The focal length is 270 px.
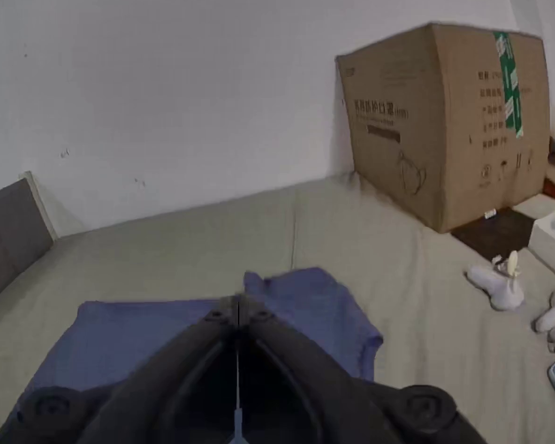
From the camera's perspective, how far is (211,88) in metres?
0.920

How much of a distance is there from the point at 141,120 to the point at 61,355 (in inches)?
35.14

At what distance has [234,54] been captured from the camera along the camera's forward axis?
875 mm

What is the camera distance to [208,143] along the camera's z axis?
1013 mm

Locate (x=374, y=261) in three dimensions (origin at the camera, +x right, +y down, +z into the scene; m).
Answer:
(0.218, 0.091, 0.577)

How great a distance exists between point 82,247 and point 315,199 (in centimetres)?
95.8

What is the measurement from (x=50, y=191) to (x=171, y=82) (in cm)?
81.6

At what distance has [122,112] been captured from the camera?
892mm

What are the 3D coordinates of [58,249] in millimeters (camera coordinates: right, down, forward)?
(-964, 156, 917)

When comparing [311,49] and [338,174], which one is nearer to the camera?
[311,49]

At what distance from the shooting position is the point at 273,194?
3.487 feet

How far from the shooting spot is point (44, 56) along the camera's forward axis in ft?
2.280

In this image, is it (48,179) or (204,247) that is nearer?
(204,247)

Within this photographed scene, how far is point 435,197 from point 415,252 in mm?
157

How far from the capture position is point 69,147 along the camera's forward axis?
904 millimetres

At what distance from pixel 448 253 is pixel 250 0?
42.06 inches

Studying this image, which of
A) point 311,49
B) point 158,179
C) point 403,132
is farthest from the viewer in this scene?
point 158,179

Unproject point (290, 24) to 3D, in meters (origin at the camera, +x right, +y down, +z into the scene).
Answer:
(0.080, -0.764, 0.851)

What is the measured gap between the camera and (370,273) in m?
0.546

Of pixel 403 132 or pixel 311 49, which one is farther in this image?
pixel 311 49

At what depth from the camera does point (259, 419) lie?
3.27 inches

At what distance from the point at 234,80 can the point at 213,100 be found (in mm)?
116

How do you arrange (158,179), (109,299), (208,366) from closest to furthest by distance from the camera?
(208,366) < (109,299) < (158,179)
